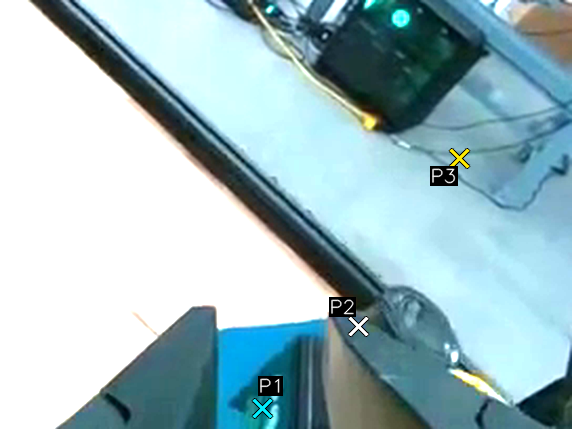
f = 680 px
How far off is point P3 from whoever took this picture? It's roughly 330.3cm from the lens.
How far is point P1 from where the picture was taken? Looks like 30.1cm.
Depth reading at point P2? About 9.7cm from the camera.
